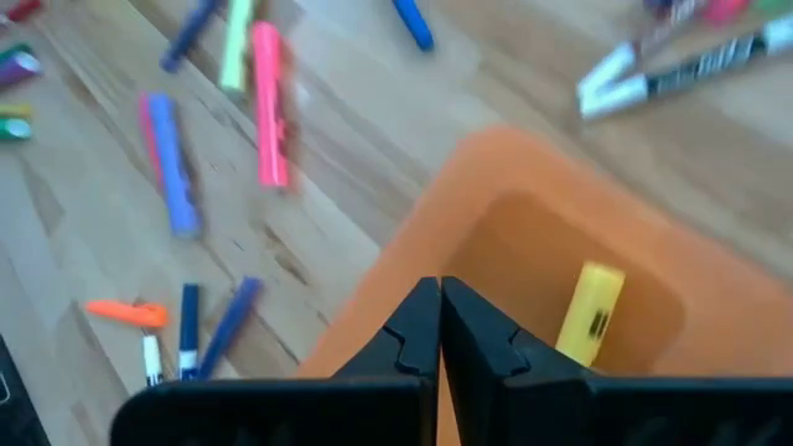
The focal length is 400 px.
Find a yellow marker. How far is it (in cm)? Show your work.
Position in the image: (601, 279)
Opposite edges: (569, 306), (608, 320)
Size in the image = √((608 − 569)² + (320 − 306)²) = 41 px
Physical size ≈ 1.8 cm
Distance from the camera = focal length × physical size / size in the image = 400 × 1.8 / 41 = 17.6 cm
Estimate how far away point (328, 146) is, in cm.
26.5
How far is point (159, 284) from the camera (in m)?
0.306
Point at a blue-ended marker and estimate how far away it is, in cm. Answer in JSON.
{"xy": [249, 289], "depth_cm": 26.7}
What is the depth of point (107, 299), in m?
0.326
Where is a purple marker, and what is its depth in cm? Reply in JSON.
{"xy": [182, 212], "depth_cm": 28.6}
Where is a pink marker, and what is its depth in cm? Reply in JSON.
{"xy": [265, 37], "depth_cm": 27.9}
